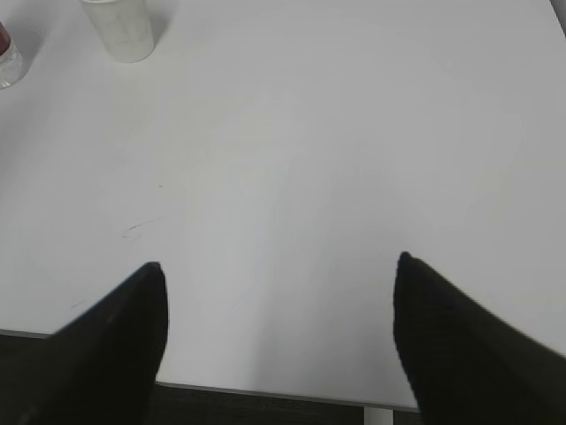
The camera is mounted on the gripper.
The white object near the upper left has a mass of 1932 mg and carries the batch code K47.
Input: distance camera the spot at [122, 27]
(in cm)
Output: Roughly 44.7cm.
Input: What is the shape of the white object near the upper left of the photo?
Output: It is round and tapers towards its base.
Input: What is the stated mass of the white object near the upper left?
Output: 1932 mg
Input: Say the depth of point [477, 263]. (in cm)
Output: Somewhere near 36.3cm.
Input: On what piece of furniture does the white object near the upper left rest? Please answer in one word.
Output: Table
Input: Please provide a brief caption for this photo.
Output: Black gripper fingers over a white surface
